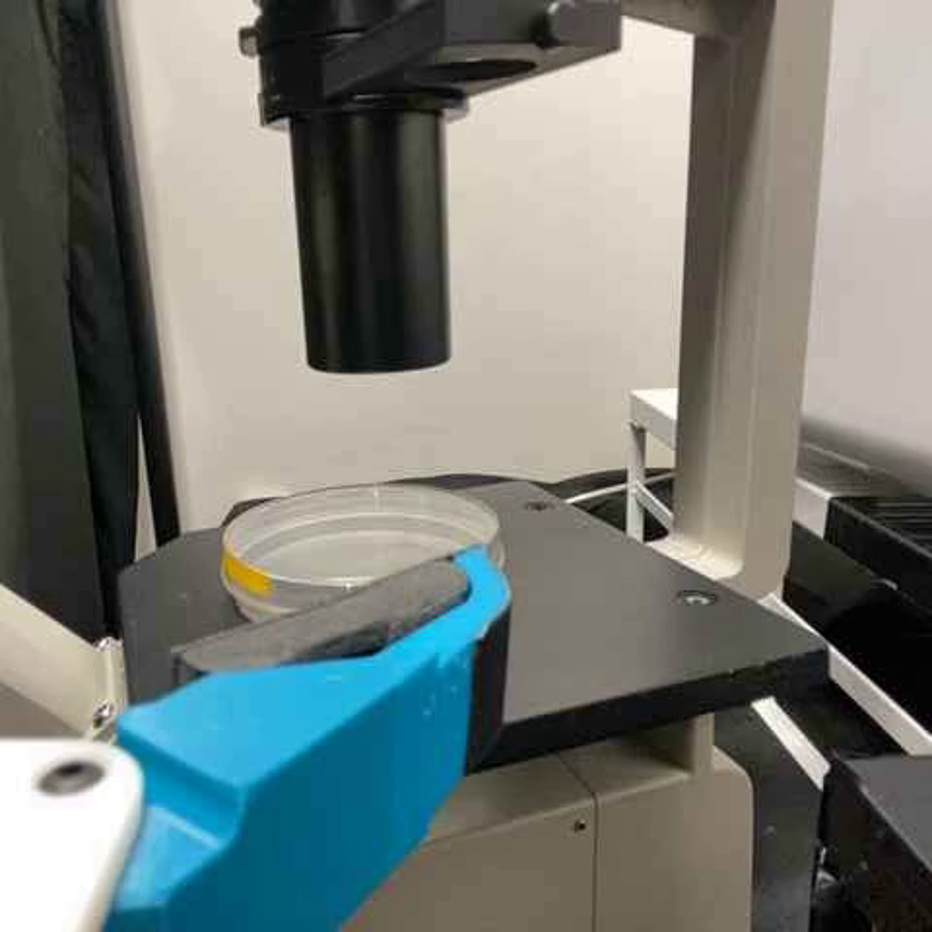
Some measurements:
1. Does the black cylinder have a width above 0.02 m?
Yes
2. Does the petri dish at (298,552) need moving right or left to be centred horizontally in the frame?
Right
3. In the image, should the petri dish at (298,552) move up or down to reach the black cylinder?
Up
